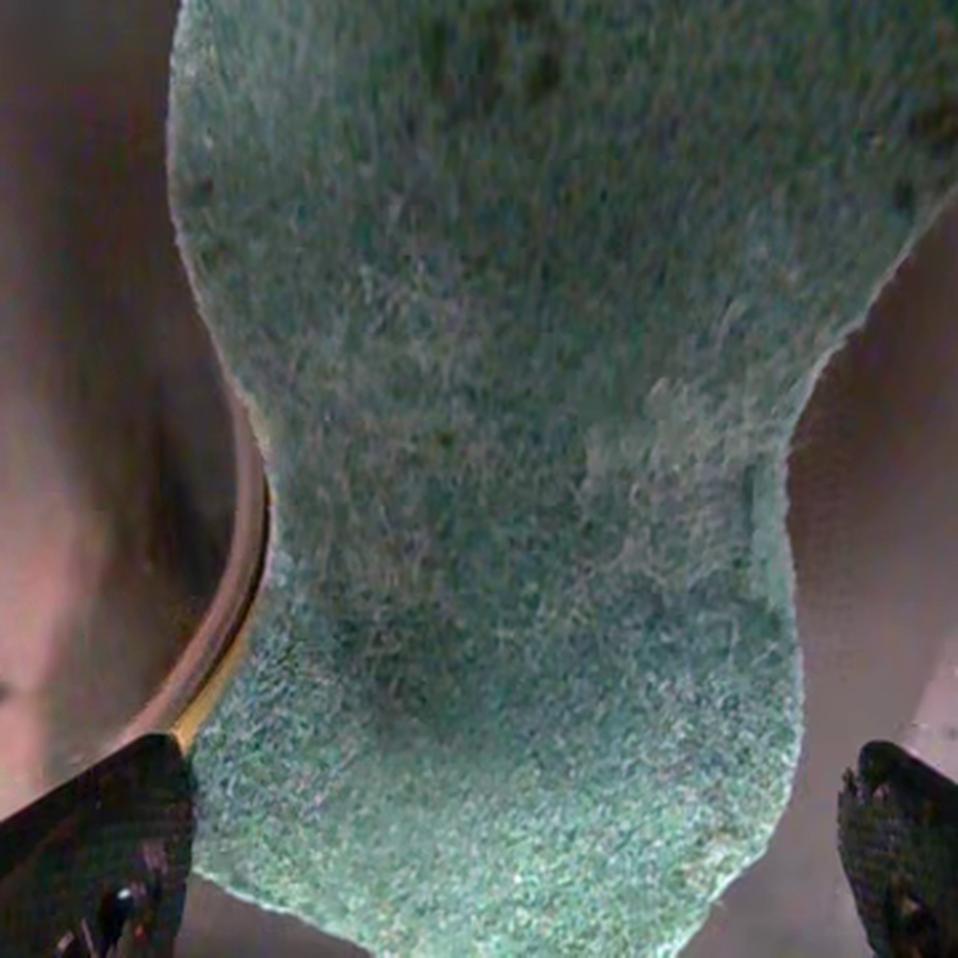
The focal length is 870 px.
> alignment move for the sponge at column 512, row 453? Use inches. Leave out the unit. Positive means right and up.
(0.0, 1.6)
> Report the depth value at the sponge at column 512, row 453. Use inches. Leave out the unit.
3.1
